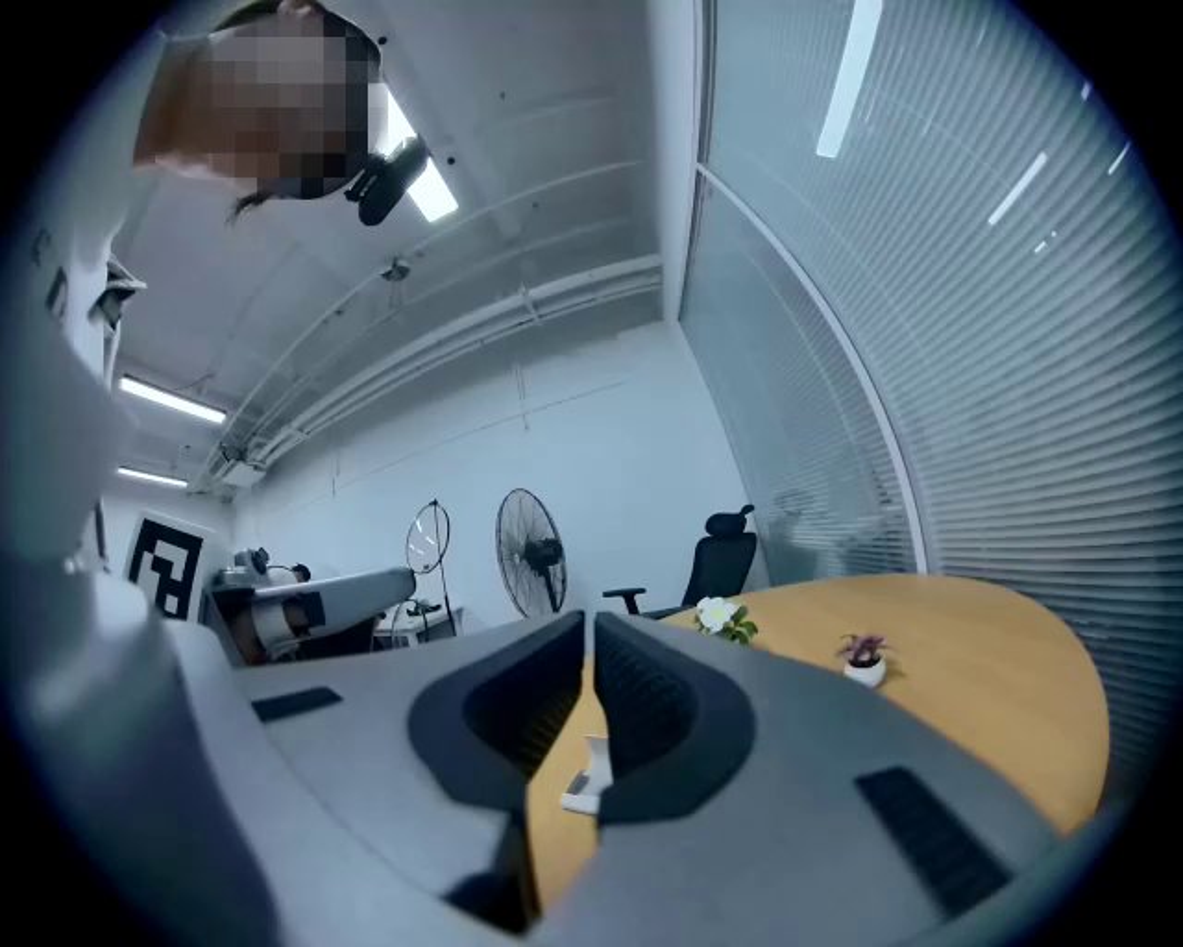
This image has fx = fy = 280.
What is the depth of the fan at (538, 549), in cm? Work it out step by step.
Physical span ≈ 36.5 cm
Endpoints: (500, 558), (561, 544)
Apparent span = sqrt((561 - 500)^2 + (558 - 544)^2) = 63 px
Distance = focal length * physical span / apparent span = 280 * 36.5 / 63 = 162.2 cm
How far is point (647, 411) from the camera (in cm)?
203.3
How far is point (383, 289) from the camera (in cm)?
191.4
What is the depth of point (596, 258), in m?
2.137
